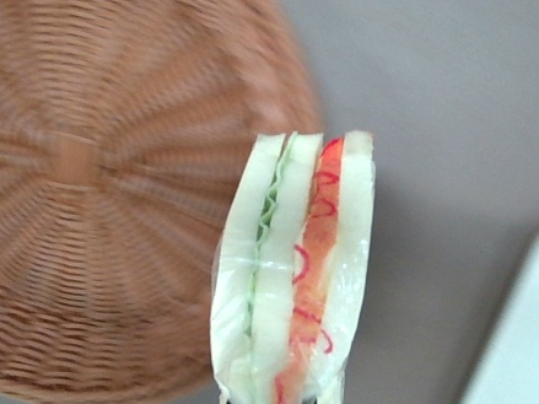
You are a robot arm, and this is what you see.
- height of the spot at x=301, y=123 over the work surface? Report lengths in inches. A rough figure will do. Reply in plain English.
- It's 2 inches up.
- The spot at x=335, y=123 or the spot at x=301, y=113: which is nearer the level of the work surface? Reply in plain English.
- It's the spot at x=335, y=123.
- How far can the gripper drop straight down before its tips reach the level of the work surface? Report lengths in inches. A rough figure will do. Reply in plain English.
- I'd estimate 6 inches.
